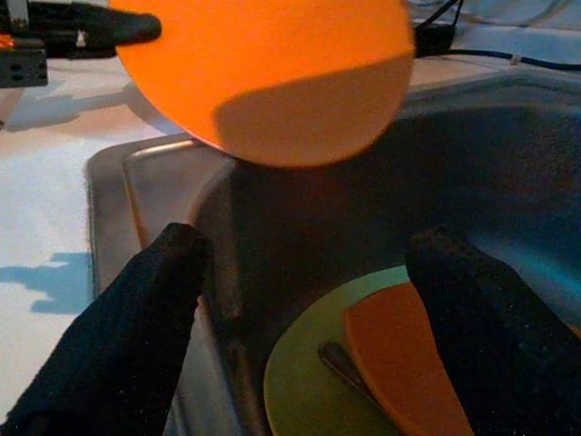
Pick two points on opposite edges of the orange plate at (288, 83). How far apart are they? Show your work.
Actual size ~ 19.2 cm
Endpoints: (136, 83), (408, 83)
Size in the image = 408 - 136 = 272 px
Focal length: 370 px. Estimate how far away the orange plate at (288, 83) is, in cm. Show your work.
Depth = focal length * actual size / size in the image = 370 * 19.2 / 272 = 26.1 cm
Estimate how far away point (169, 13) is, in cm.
25.3
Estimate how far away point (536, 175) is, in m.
0.307
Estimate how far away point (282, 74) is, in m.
0.253
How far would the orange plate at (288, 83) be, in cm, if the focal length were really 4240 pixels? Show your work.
Depth = focal length * actual size / size in the image = 4240 * 19.2 / 272 = 299.3 cm
